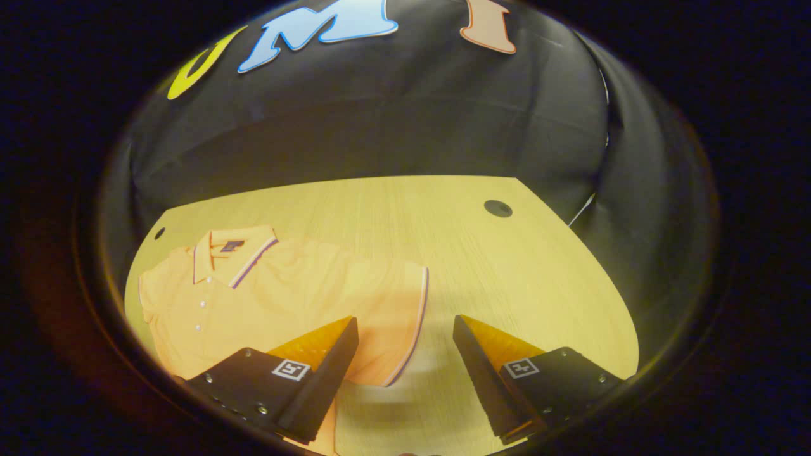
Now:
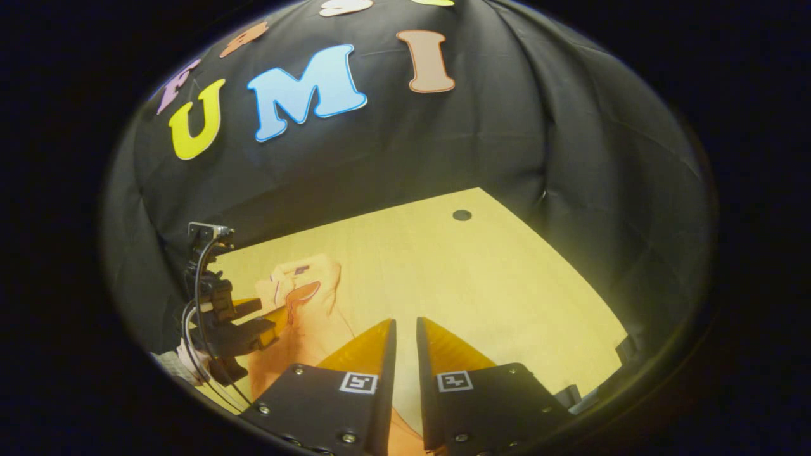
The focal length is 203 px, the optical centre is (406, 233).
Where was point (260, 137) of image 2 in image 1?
[243, 67]
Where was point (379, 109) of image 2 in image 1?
[410, 44]
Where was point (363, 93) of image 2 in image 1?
[394, 21]
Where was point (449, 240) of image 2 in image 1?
[479, 249]
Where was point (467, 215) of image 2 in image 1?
[505, 210]
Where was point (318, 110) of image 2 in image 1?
[325, 36]
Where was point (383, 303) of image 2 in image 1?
hidden
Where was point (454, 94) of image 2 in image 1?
[513, 59]
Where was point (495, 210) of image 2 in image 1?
[542, 214]
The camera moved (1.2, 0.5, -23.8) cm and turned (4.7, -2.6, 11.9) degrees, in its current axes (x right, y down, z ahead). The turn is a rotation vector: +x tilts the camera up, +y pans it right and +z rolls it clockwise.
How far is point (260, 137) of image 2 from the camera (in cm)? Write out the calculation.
In image 1: (243, 67)
Lens distortion: too large to triangulate
Depth by eye ≈ 48.1 cm
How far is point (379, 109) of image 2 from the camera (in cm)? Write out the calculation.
In image 1: (410, 44)
Lens distortion: too large to triangulate
Depth by eye ≈ 52.3 cm
